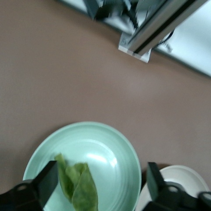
The left/right gap between the gripper fingers and the mint plate at x=99, y=145 measures 1.3 centimeters left.
From the hand's current position, the lettuce at x=79, y=186 is to the left.
In the camera picture, the jaws need to travel toward the lettuce at x=79, y=186 by going down.
